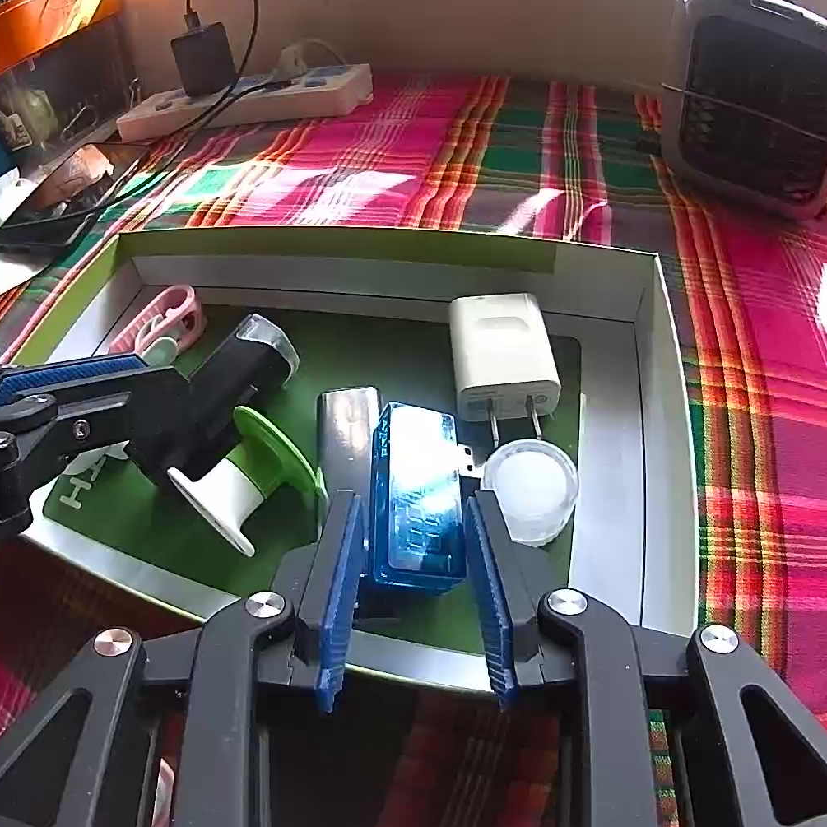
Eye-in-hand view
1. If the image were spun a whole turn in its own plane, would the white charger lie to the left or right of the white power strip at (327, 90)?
right
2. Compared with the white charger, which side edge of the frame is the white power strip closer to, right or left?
left
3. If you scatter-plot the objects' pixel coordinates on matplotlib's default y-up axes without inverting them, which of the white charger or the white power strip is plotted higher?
the white charger
